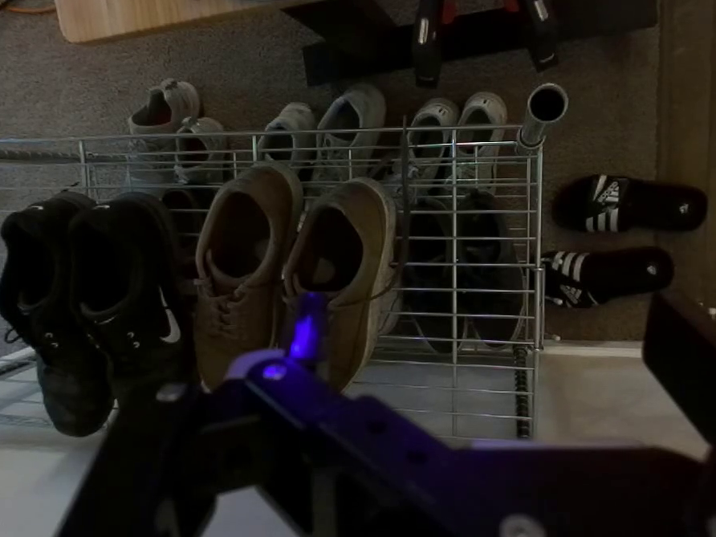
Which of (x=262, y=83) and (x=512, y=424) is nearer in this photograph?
(x=512, y=424)

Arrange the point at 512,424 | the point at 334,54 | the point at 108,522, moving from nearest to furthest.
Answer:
the point at 108,522 → the point at 512,424 → the point at 334,54

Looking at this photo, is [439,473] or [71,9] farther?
[71,9]

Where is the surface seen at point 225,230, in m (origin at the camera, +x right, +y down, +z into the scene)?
(-0.148, -0.042, 0.669)

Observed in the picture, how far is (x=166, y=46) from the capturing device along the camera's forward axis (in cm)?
145.4

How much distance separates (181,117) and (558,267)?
924 millimetres

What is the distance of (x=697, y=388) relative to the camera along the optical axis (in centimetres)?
13.2

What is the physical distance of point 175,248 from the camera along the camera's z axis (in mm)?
752

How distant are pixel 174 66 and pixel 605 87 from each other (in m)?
1.006

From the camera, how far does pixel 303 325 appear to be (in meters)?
0.137

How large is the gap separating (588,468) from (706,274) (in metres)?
1.376

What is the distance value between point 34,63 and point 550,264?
1.399 meters

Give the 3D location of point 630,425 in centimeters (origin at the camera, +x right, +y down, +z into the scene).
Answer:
(41.4, 23.8, 88.2)

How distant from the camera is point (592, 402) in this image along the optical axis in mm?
965

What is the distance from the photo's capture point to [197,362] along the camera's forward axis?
2.486ft

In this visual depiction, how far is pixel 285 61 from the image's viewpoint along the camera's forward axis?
1.378 meters

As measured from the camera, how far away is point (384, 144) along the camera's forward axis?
4.278 ft

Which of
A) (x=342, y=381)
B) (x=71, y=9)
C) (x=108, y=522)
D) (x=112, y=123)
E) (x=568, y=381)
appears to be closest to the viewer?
(x=108, y=522)

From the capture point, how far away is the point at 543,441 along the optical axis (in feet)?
2.808

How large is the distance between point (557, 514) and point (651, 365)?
90 mm

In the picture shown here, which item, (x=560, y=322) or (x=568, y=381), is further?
(x=560, y=322)

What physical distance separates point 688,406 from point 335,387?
0.613 metres

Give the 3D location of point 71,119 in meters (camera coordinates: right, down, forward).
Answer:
(-0.741, -0.388, 1.556)
